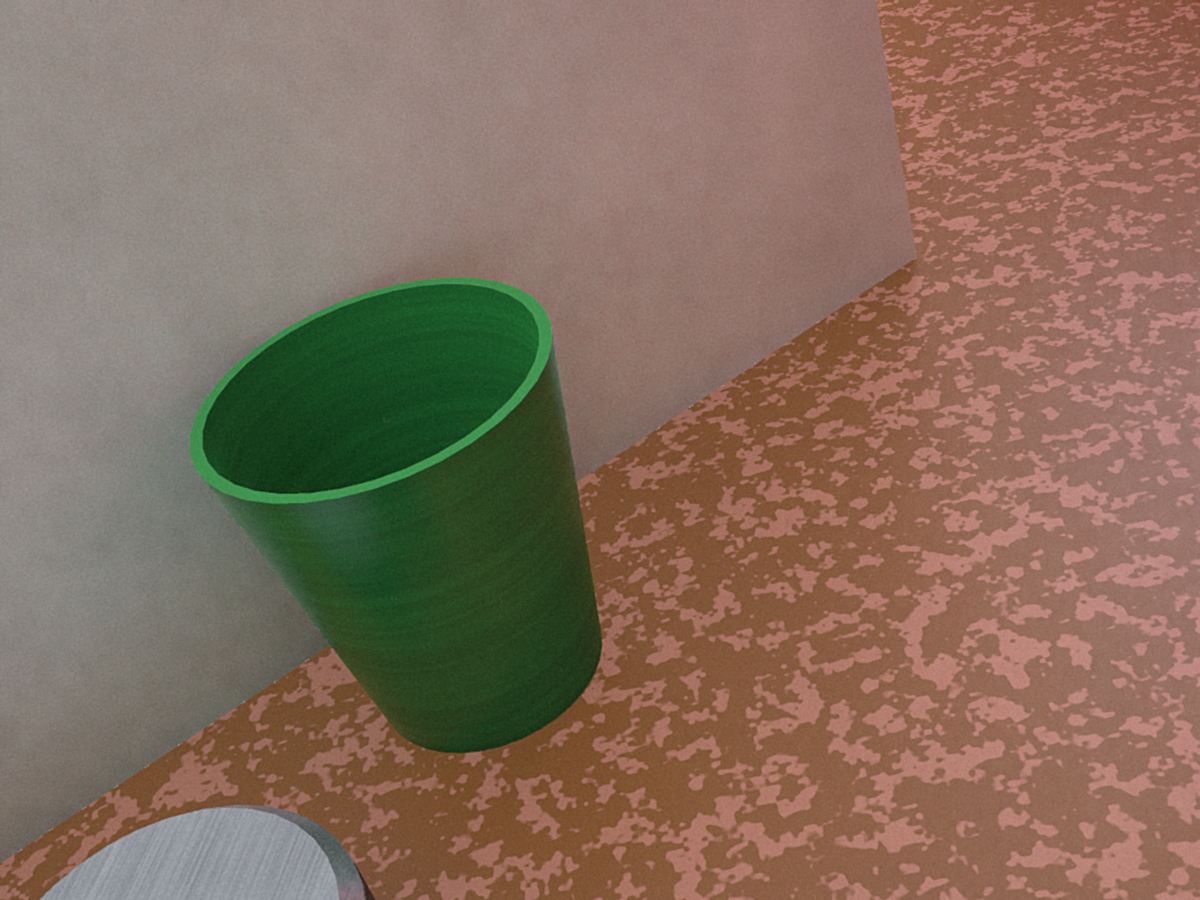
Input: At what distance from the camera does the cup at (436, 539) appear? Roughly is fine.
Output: Roughly 31 cm.
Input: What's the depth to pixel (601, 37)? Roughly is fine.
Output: 39 cm from the camera.
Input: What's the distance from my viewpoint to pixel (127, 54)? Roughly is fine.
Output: Maybe 32 cm.
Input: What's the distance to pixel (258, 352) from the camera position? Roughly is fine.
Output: Close to 36 cm.
